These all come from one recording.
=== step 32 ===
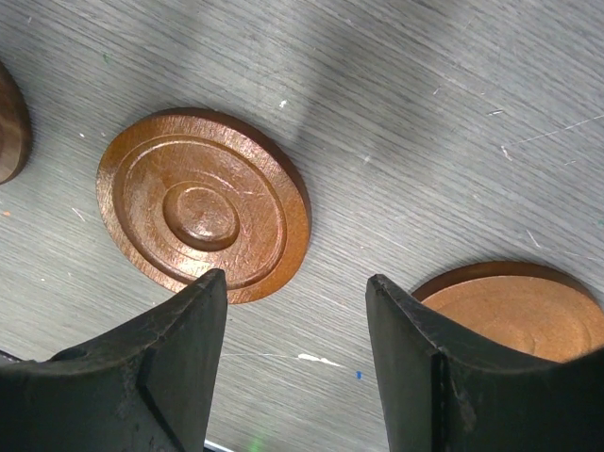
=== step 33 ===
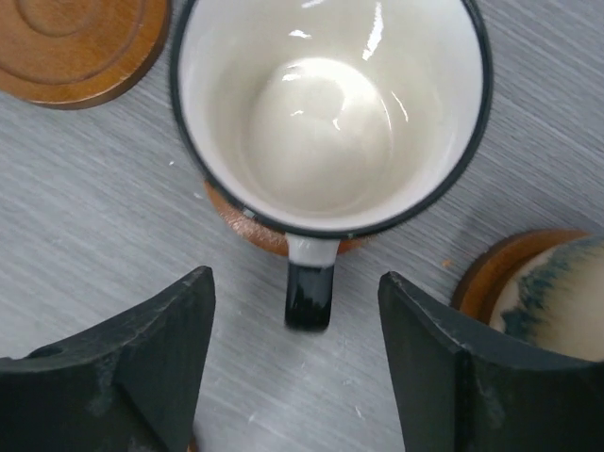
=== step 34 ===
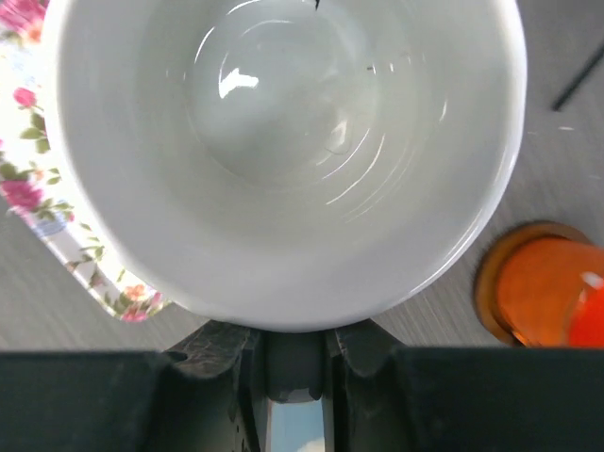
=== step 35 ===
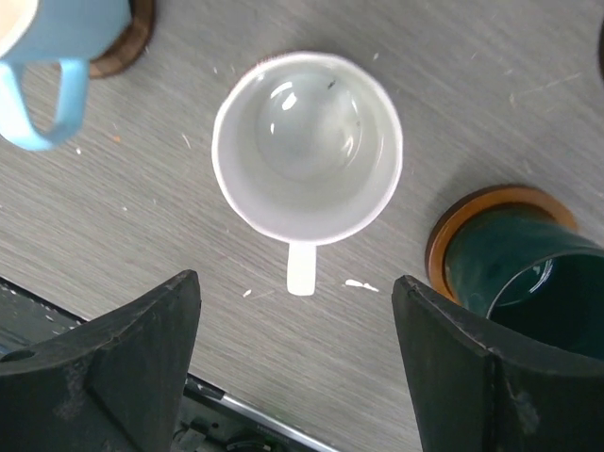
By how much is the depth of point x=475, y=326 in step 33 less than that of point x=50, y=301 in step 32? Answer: 18.5 centimeters.
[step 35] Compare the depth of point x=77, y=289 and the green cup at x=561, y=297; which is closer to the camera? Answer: The green cup at x=561, y=297.
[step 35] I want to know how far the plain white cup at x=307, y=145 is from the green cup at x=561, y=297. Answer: 20.5 centimeters.
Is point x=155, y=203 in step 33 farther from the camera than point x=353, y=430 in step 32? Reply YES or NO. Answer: NO.
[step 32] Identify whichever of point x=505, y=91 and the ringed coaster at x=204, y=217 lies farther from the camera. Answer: The ringed coaster at x=204, y=217.
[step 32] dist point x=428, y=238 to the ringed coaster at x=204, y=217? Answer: 11.2 centimeters.
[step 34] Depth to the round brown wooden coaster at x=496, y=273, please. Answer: 32.2 centimeters.
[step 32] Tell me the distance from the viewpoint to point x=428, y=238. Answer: 19.9 centimeters.
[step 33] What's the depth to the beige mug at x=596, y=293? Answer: 13.3 centimeters.
